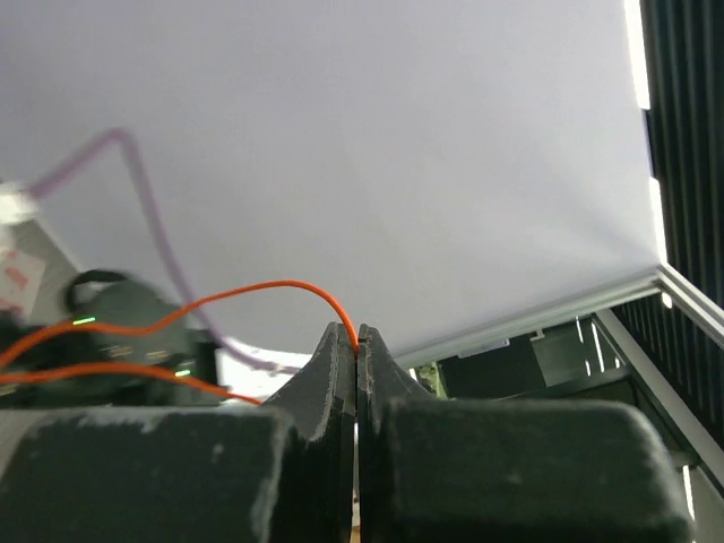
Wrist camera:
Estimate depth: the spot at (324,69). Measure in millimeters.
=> Depth: 627 mm.
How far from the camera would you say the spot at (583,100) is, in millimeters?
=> That's 642 mm.
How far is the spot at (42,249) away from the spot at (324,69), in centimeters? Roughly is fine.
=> It comes to 52 cm.
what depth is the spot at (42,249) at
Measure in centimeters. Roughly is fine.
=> Approximately 69 cm.
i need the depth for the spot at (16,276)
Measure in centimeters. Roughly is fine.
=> Maybe 61 cm.
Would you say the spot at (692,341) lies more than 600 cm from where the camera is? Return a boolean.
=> false
